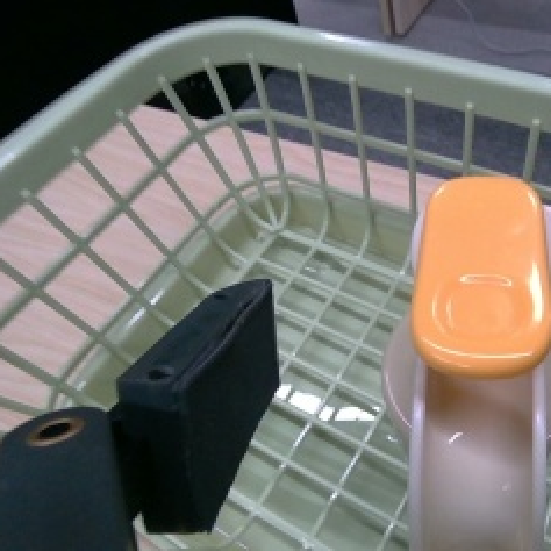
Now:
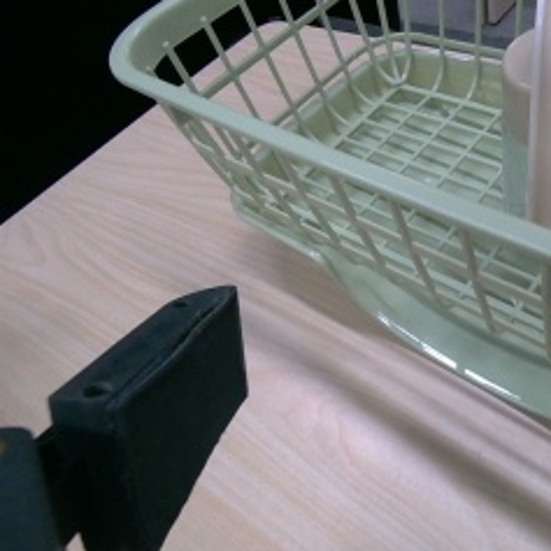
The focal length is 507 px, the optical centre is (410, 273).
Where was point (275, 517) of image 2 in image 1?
out of view
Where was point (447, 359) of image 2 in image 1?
out of view
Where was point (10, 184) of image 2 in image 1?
out of view
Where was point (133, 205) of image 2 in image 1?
out of view
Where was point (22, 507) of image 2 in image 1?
on the gripper
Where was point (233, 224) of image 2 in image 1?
hidden
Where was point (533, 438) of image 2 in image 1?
out of view
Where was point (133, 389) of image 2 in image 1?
on the gripper
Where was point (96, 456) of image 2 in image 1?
on the gripper
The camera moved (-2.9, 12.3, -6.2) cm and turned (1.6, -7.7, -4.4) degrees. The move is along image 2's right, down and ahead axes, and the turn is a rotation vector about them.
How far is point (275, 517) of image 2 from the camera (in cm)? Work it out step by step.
In image 1: out of view, so can't triangulate
Estimated depth ≈ 25.2 cm
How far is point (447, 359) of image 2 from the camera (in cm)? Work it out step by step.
In image 1: out of view, so can't triangulate
Estimated depth ≈ 28.4 cm
